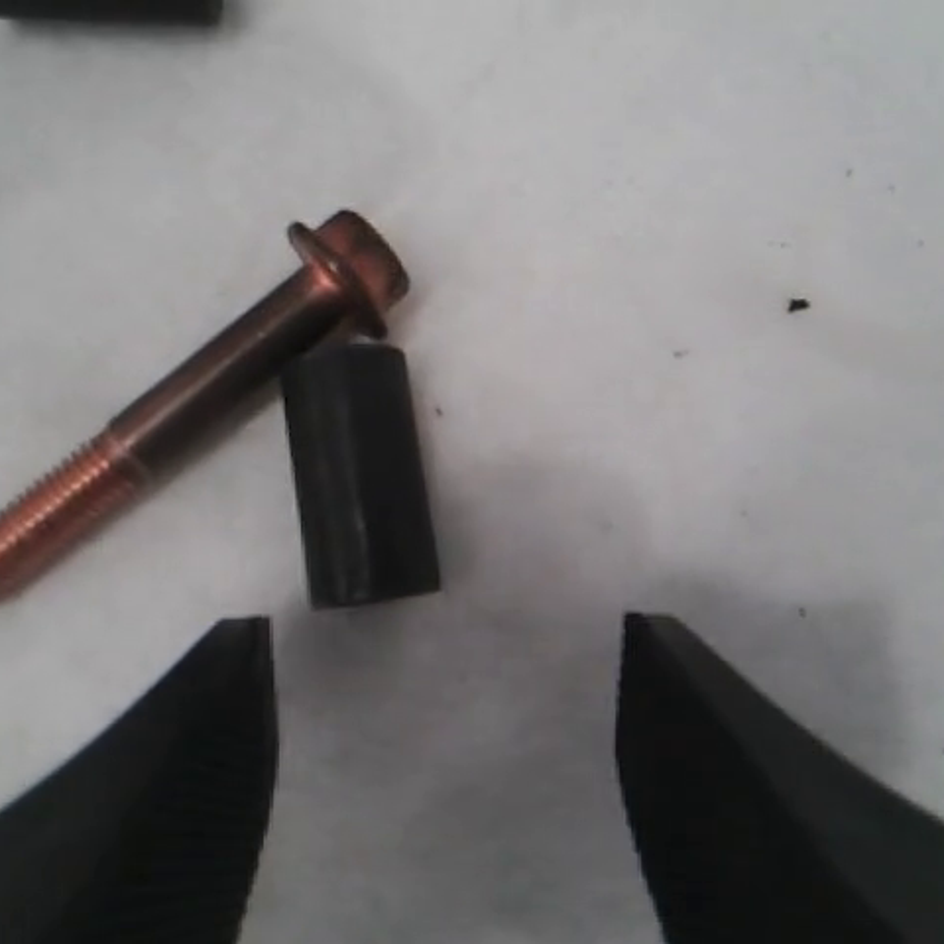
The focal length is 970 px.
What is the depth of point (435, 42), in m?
0.16
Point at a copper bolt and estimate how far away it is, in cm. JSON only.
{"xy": [349, 280], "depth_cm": 13.7}
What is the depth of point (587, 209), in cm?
15.9
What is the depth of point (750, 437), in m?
0.15
